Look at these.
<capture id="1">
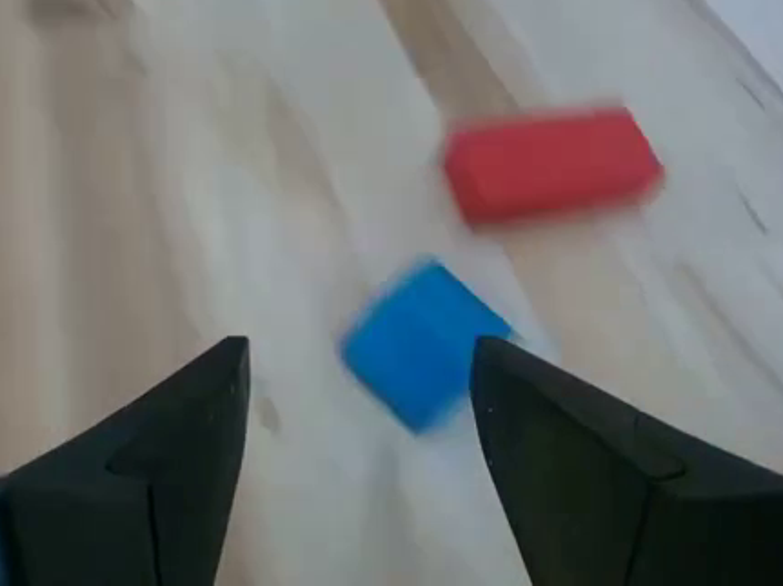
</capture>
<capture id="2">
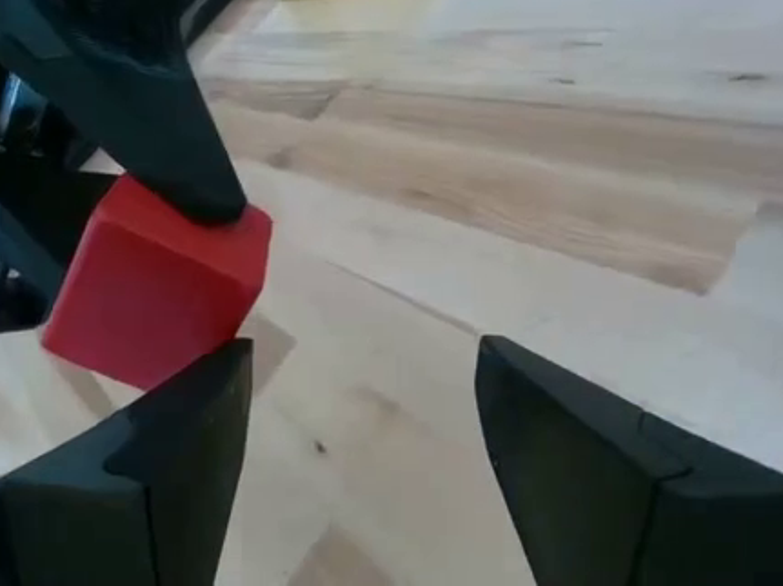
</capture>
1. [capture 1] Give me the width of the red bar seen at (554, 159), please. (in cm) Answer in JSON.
{"estimate_cm": 3.2}
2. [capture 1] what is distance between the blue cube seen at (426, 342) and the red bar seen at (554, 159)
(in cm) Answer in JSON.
{"estimate_cm": 7.2}
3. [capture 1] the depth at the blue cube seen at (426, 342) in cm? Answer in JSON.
{"estimate_cm": 14.6}
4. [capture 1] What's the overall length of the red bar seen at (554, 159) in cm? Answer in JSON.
{"estimate_cm": 6.1}
